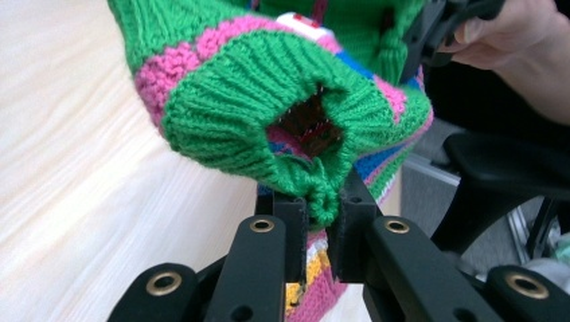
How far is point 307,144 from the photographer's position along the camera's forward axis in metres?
0.100

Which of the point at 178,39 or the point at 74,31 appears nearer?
the point at 178,39

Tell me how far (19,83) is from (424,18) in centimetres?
38.1

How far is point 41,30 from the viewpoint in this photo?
0.370m

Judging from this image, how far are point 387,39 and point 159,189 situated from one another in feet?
0.720

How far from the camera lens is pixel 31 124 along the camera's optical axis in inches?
10.69

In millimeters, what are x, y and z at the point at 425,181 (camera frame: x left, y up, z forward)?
(-631, -92, 1309)

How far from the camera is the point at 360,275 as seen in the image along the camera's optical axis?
3.23 inches

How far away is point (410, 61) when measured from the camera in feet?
0.409

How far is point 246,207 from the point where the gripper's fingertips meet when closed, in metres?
0.163

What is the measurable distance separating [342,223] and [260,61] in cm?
4.8

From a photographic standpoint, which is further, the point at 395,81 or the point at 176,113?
the point at 395,81

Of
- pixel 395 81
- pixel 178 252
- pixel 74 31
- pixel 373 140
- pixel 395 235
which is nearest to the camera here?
pixel 395 235

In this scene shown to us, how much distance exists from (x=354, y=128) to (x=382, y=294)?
0.148ft

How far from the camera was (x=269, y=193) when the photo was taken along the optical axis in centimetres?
9.2

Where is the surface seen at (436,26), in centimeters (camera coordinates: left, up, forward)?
(-7.0, 6.3, 13.4)

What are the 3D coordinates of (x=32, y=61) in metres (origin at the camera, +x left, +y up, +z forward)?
(0.287, 0.114, 0.329)

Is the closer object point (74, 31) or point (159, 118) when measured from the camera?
point (159, 118)

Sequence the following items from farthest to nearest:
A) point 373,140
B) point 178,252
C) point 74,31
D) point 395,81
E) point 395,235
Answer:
point 74,31, point 178,252, point 395,81, point 373,140, point 395,235

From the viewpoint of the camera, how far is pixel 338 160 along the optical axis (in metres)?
0.089

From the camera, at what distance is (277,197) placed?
8.3 centimetres

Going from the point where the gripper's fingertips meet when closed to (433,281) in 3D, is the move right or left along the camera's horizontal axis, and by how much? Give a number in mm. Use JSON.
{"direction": "right", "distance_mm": 18}

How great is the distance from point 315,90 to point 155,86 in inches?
1.58

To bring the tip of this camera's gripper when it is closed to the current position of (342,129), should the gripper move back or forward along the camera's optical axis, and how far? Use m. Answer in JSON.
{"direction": "back", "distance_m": 0.027}

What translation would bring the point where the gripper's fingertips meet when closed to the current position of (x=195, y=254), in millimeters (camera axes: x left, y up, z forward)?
(79, -65, 113)

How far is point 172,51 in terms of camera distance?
71 mm

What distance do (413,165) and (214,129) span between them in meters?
1.435
